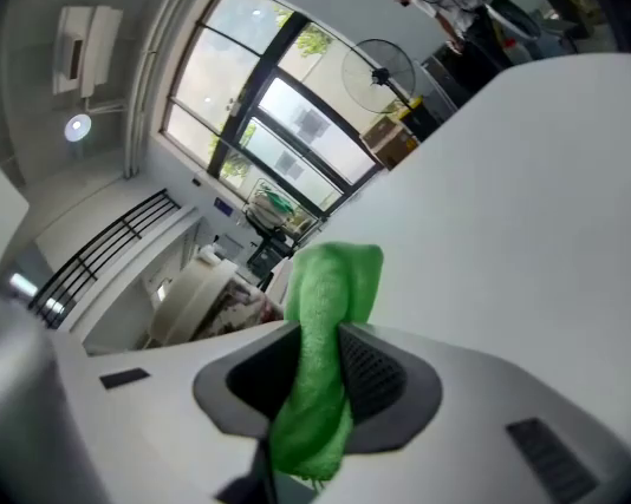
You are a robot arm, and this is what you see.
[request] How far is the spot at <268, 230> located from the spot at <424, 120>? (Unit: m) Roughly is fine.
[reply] 3.3 meters
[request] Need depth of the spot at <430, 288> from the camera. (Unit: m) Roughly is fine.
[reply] 0.2 meters
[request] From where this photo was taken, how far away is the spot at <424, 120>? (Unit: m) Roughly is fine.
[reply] 1.7 meters
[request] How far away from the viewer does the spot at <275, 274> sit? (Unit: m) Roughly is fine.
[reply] 0.6 meters
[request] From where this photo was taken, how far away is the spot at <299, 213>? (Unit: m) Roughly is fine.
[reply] 4.0 meters
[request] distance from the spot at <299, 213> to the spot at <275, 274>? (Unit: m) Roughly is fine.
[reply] 3.5 meters
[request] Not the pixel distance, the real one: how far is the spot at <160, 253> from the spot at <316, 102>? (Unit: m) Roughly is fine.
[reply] 4.2 meters
